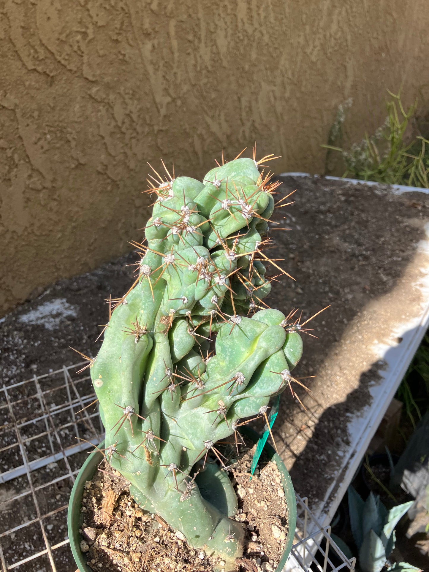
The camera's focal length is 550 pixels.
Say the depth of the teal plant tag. 434 mm
